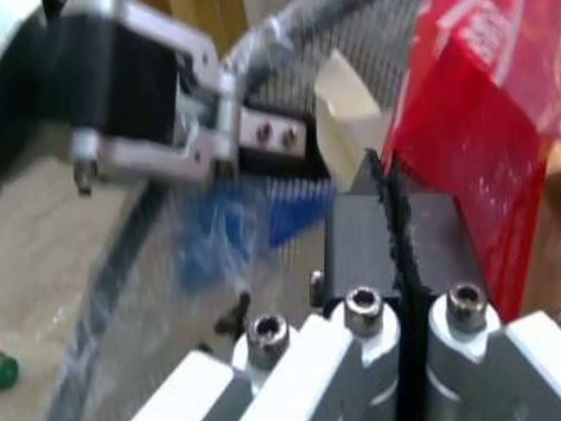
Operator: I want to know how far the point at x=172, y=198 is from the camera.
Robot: The scene depth at the point at x=172, y=198 is 16.9 centimeters.
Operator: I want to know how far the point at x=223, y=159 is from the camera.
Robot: The scene depth at the point at x=223, y=159 is 16.5 centimeters.
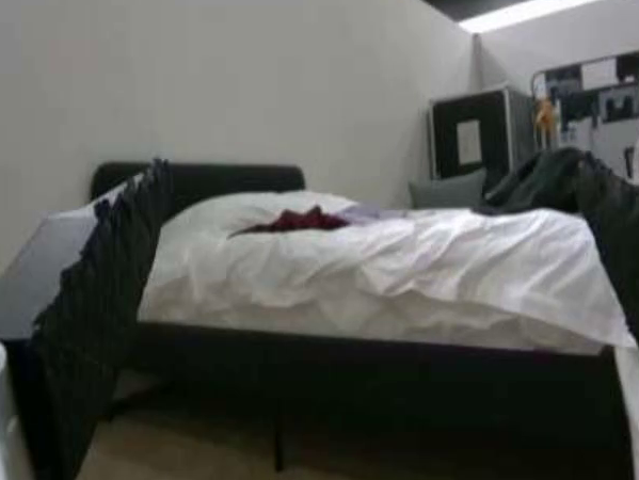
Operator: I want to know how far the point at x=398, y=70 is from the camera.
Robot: The scene depth at the point at x=398, y=70 is 451.1 centimeters.
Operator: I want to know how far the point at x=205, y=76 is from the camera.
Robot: The scene depth at the point at x=205, y=76 is 270.0 centimeters.
